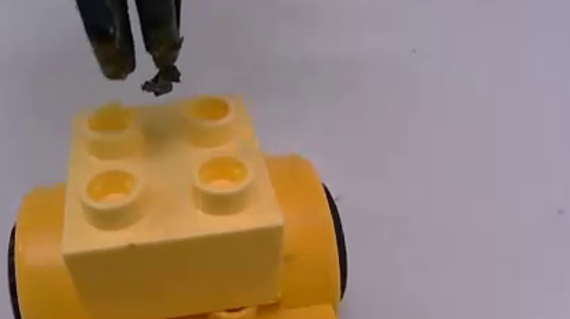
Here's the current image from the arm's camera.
The distance between the lens and the pale-yellow block at pixel column 175, row 224 is 0.084 meters.
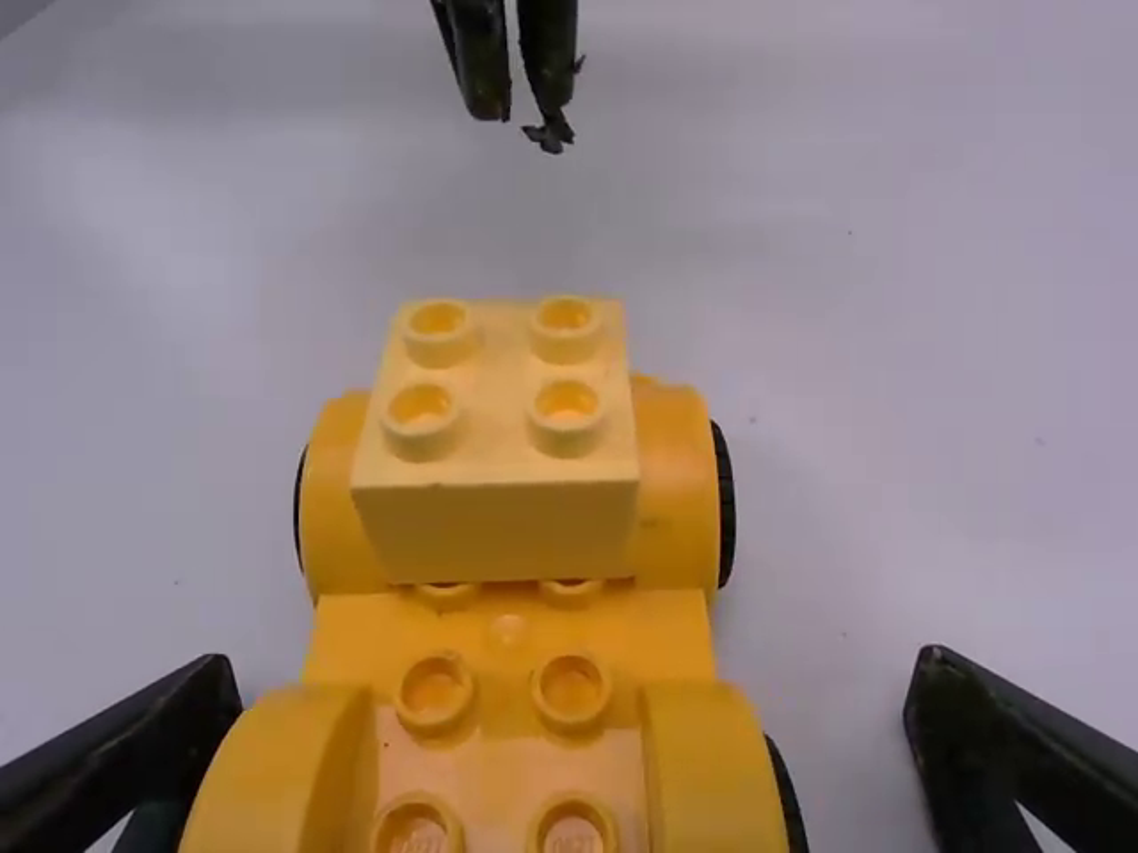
The distance between the lens and the pale-yellow block at pixel column 495, row 470 is 0.080 meters.
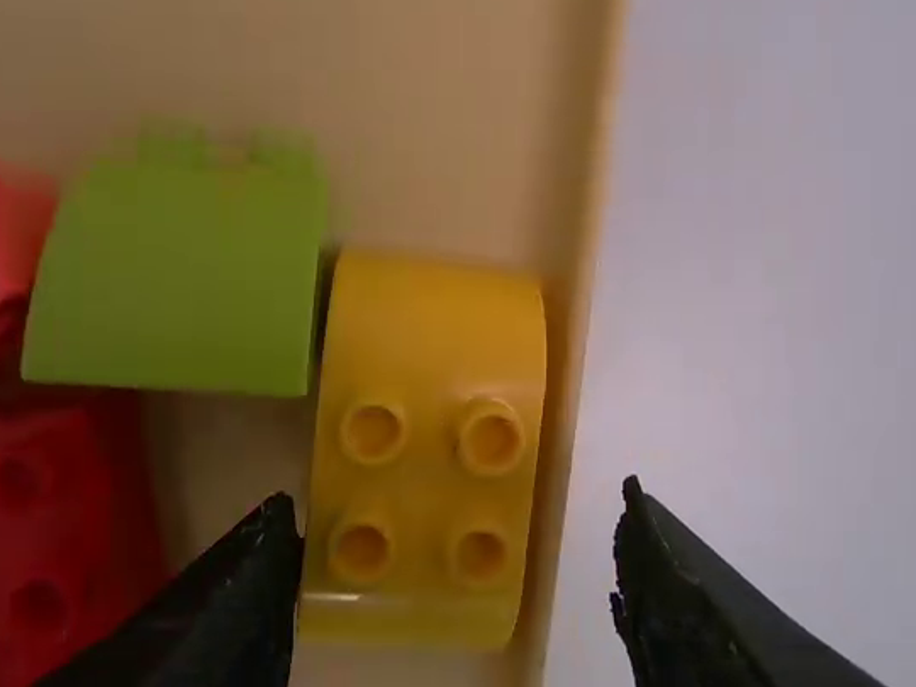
The distance between the lens and the yellow studded block at pixel column 433, row 353 is 0.092 meters.
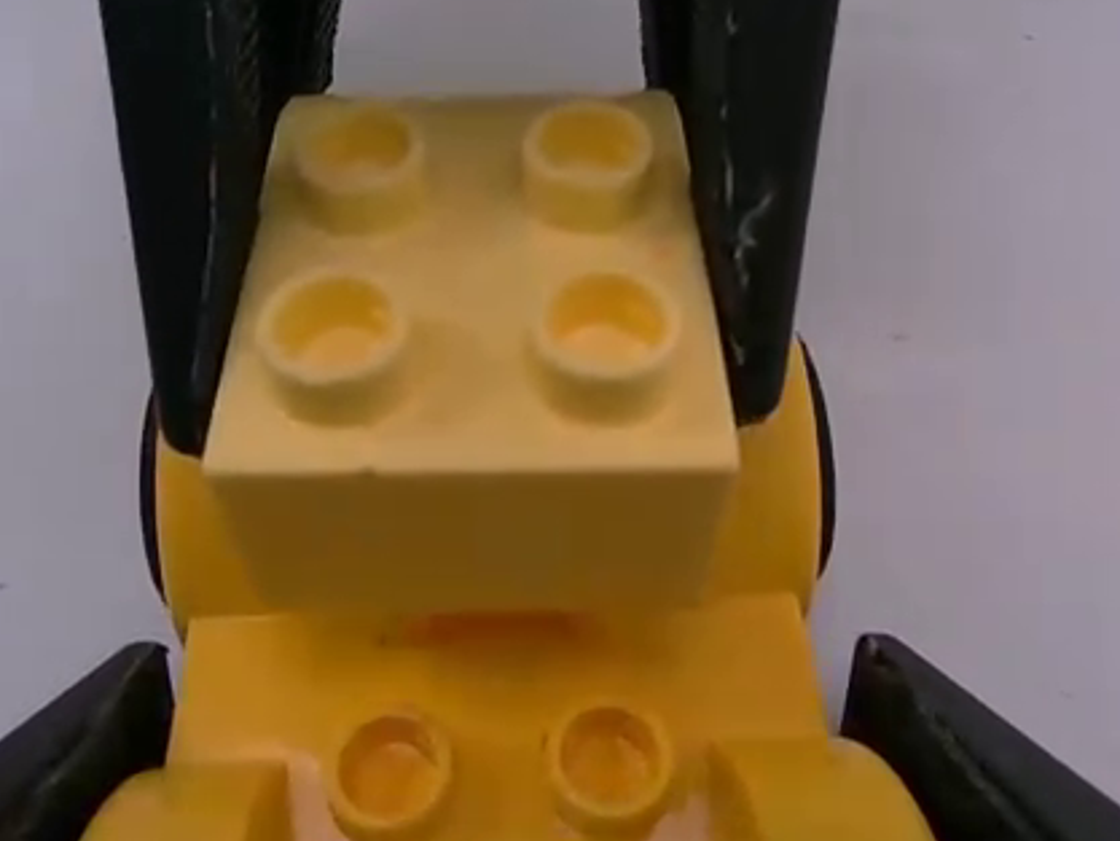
The distance between the lens and the pale-yellow block at pixel column 471, row 415 is 0.067 meters.
